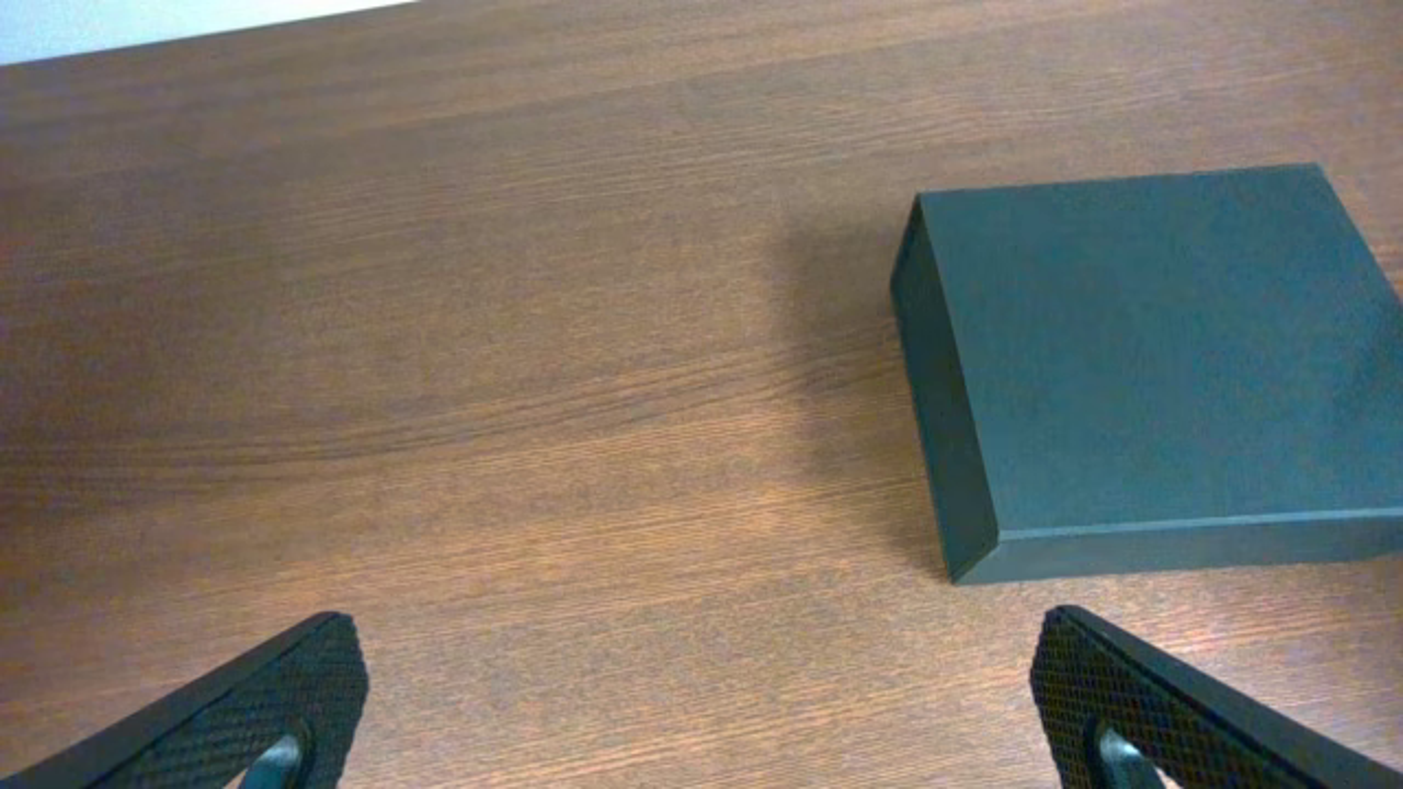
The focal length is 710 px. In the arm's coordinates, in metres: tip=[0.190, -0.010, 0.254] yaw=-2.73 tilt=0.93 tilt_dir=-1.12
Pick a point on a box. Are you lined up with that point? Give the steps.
Box: at (1151, 318)
Going straight down, the gripper lands at: (733, 729)
Error right in the picture: about 0.195 m
Error up in the picture: about 0.167 m
Picture right, in the arm's axes = (cos(yaw), sin(yaw)) = (cos(-2.73), sin(-2.73)) = (-0.916, -0.400)
Picture up, in the arm's axes = (-sin(yaw), cos(yaw)) = (0.400, -0.916)
Move = error right * picture right + error up * picture up = 0.195 * (-0.916, -0.400) + 0.167 * (0.400, -0.916) = (-0.112, -0.231) m
New position = tip + move = (0.190, -0.010) + (-0.112, -0.231) = (0.078, -0.241) m
Length of the move = sqrt((-0.112)^2 + (-0.231)^2) = 0.257 m
Lined up (within 0.02 m)? 0.257 >= 0.02, so no
